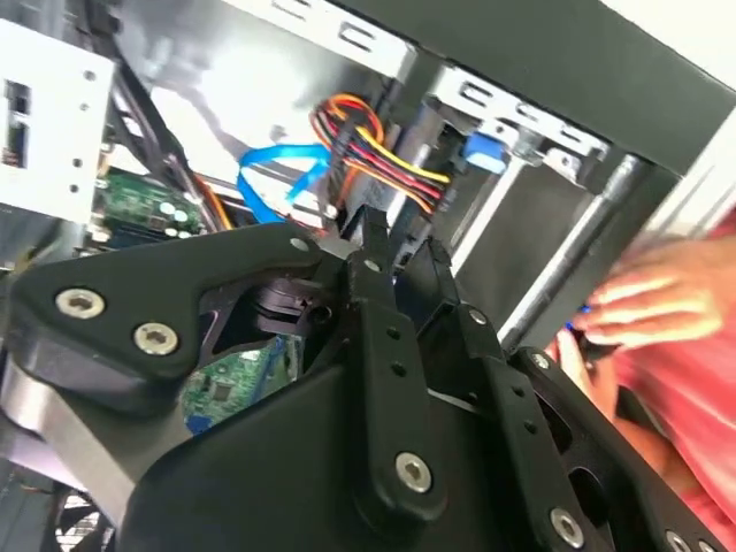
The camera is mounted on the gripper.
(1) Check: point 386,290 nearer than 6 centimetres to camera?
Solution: No
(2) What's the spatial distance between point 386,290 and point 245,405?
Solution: 37.8 centimetres
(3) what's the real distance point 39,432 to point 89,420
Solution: 1.3 centimetres
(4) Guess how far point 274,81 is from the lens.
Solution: 30.4 centimetres
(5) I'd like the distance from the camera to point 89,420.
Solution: 6.3 centimetres
